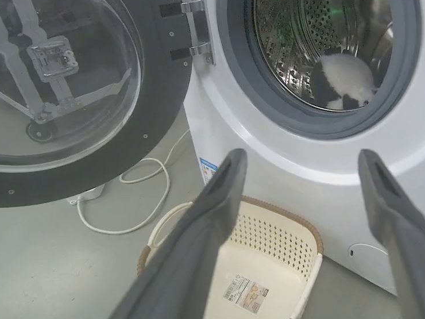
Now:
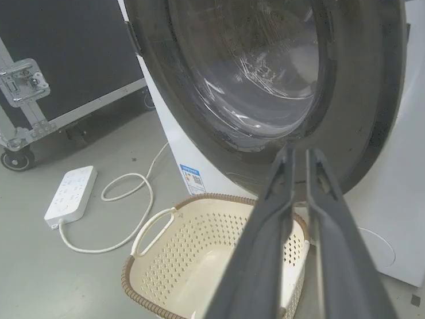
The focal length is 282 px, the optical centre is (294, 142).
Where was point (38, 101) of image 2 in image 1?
[67, 78]
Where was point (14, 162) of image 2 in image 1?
[38, 134]
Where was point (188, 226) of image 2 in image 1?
hidden
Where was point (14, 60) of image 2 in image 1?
[48, 36]
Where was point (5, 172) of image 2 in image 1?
[29, 142]
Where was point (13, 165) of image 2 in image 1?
[37, 137]
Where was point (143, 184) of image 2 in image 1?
[160, 170]
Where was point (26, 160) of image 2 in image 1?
[49, 133]
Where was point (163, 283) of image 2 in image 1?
hidden
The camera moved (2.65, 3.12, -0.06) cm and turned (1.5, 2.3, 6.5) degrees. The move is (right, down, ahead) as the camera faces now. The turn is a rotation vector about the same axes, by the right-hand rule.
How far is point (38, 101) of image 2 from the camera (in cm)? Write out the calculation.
In image 1: (67, 78)
Lens distortion: too large to triangulate
Estimated depth ≈ 92.0 cm
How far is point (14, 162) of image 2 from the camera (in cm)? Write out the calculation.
In image 1: (38, 134)
Lens distortion: too large to triangulate
Estimated depth ≈ 100.9 cm
